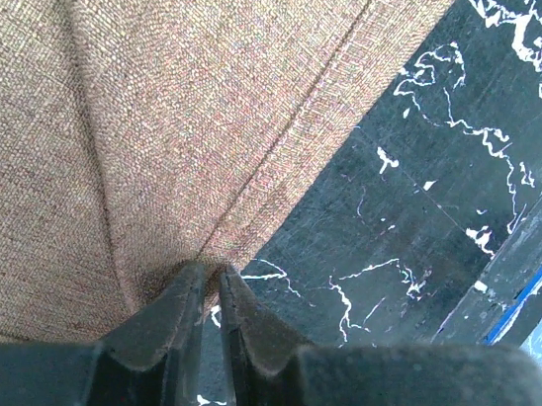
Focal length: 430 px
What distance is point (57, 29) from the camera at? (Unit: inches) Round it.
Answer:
4
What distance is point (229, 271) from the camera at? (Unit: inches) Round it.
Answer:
5
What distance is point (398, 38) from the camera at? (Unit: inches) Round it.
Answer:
6
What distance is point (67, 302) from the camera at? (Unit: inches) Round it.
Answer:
5
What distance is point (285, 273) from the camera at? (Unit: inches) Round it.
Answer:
7
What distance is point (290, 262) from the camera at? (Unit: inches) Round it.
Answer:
7
